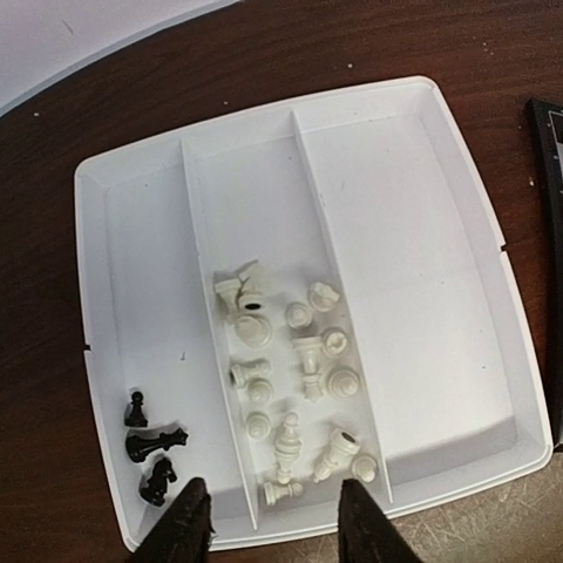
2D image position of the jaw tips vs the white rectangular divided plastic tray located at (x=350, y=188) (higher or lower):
lower
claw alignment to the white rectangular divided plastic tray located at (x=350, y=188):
0.053 metres to the right / 0.043 metres up
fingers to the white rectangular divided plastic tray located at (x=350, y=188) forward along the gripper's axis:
0.213 metres
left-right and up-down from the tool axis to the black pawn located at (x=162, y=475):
0.074 metres to the left / 0.120 metres down
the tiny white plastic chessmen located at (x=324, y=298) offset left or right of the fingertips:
0.029 metres to the right
